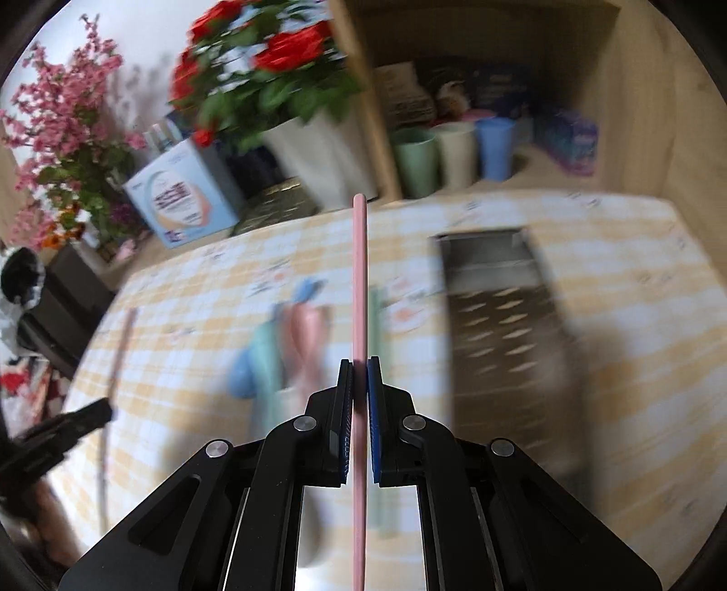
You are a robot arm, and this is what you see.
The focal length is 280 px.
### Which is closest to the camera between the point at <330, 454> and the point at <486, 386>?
The point at <330, 454>

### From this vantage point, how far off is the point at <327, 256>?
35.0 cm

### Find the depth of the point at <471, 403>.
18.7 cm

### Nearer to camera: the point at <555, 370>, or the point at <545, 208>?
The point at <555, 370>

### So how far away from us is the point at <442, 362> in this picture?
21.7 cm

